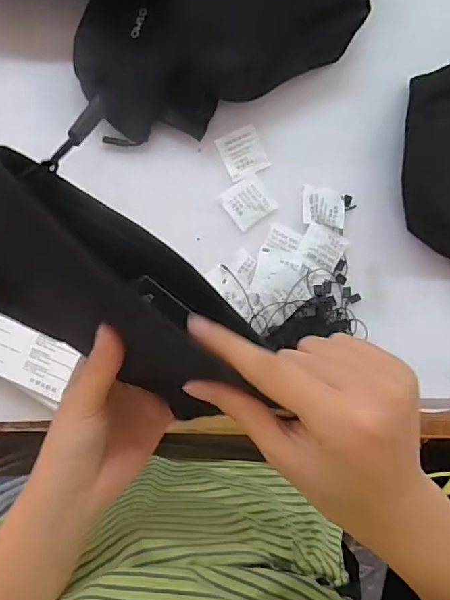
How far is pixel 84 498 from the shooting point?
10.69 inches

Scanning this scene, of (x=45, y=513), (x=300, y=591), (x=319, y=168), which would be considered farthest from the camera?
(x=319, y=168)

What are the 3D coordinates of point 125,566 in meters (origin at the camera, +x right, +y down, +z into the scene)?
(-0.066, 0.179, 0.306)

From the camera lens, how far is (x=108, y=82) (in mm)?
436

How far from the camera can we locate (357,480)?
0.711ft

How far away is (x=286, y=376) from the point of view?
0.737ft

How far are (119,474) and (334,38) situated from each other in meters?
0.427

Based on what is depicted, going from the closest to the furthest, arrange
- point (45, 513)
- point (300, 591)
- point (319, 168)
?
point (45, 513) < point (300, 591) < point (319, 168)

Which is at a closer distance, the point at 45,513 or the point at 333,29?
the point at 45,513

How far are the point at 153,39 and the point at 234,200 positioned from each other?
6.25 inches

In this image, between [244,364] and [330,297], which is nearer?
[244,364]

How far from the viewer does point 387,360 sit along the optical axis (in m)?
0.244

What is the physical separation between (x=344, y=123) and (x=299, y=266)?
143mm

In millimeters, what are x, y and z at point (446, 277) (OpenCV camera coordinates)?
(199, -17, 483)

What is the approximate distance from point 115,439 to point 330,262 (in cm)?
26.6

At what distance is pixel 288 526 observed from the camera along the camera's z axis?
1.287 ft

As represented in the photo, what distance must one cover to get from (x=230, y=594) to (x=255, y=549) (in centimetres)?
5.1

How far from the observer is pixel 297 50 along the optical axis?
0.475m

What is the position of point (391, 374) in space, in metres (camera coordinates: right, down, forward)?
(0.074, 0.035, 0.232)

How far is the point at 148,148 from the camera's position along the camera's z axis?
1.479 feet

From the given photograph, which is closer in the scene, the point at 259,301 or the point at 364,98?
the point at 259,301

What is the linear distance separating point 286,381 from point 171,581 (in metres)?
0.177

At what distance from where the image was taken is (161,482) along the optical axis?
40.4 cm
